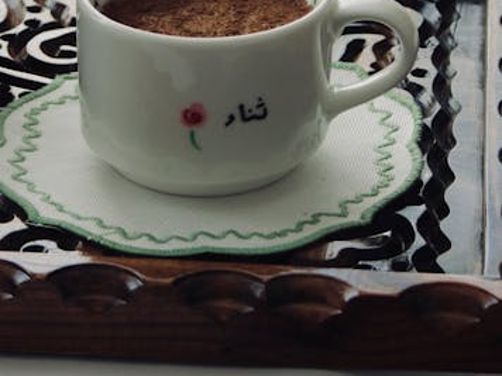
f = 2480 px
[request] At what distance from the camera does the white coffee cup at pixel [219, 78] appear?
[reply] 759 mm
